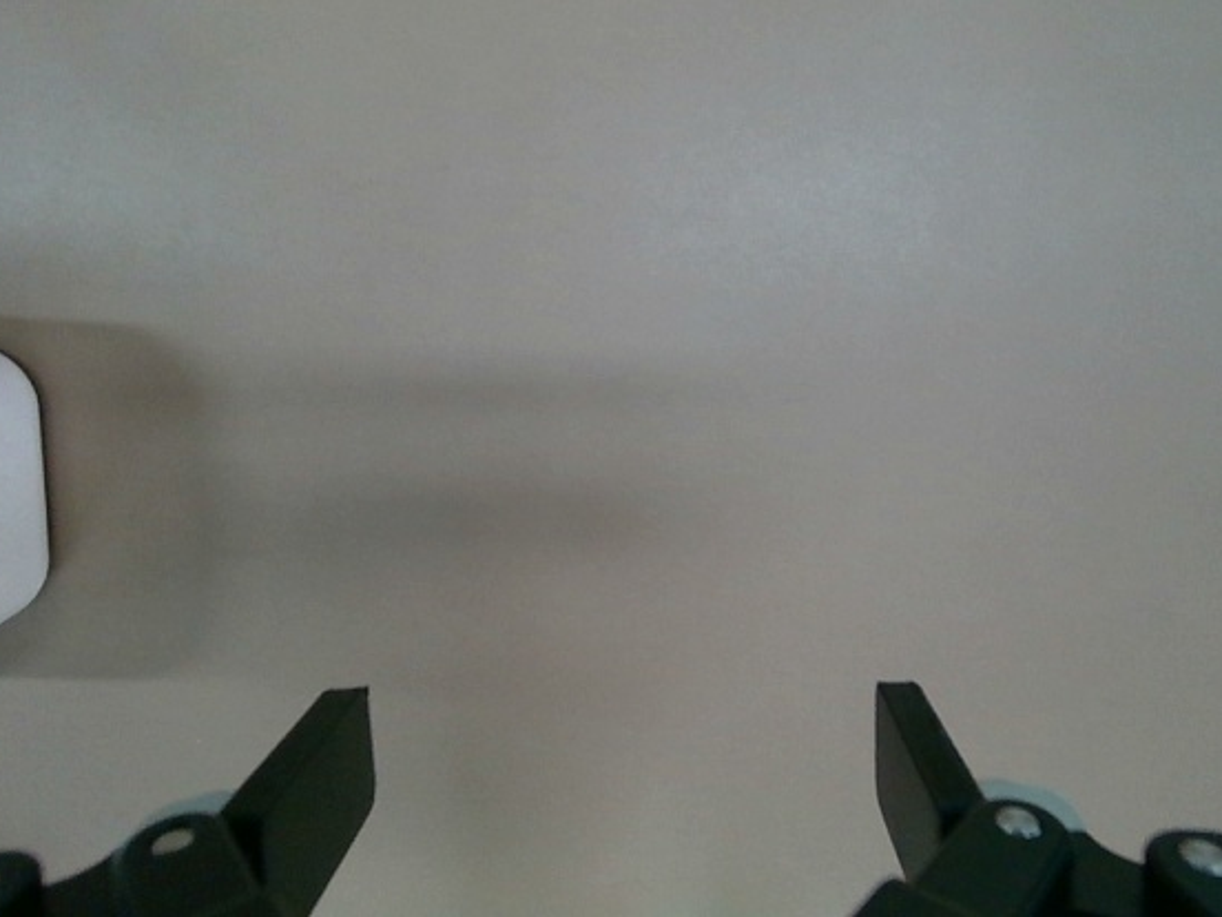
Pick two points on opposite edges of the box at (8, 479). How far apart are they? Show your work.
Actual size ≈ 17.0 cm
Edges: (8, 359), (8, 619)
Apparent size = 619 - 359 = 260 px
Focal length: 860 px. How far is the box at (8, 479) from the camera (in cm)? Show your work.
Distance from the camera = focal length * actual size / apparent size = 860 * 17.0 / 260 = 56.2 cm
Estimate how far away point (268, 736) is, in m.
0.627
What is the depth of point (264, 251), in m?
0.581
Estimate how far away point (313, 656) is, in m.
0.619
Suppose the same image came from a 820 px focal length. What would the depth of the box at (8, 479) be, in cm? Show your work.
Distance from the camera = focal length * actual size / apparent size = 820 * 17.0 / 260 = 53.6 cm
